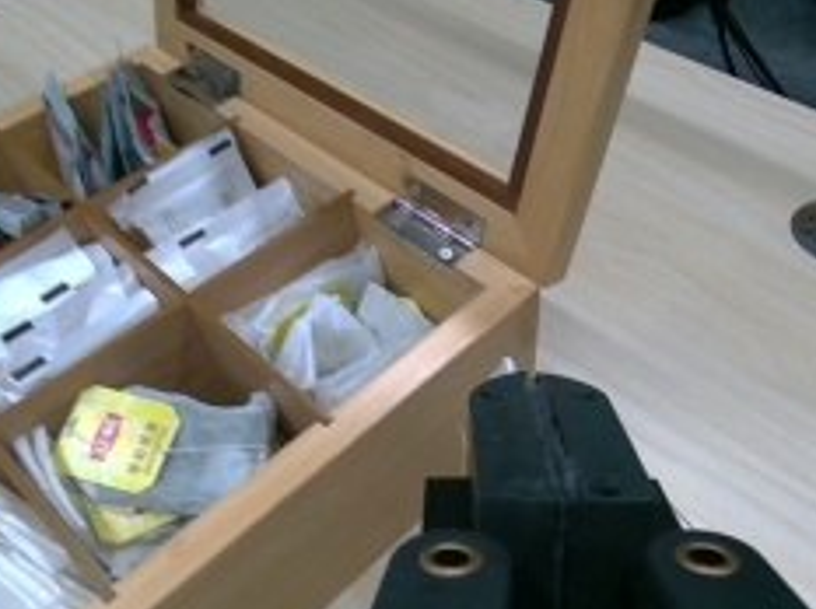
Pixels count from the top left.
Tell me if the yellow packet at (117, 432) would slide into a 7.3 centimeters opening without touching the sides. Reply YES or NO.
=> YES.
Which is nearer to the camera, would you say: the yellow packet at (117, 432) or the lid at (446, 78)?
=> The yellow packet.
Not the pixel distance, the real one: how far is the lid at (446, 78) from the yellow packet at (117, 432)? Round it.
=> 31 centimeters.
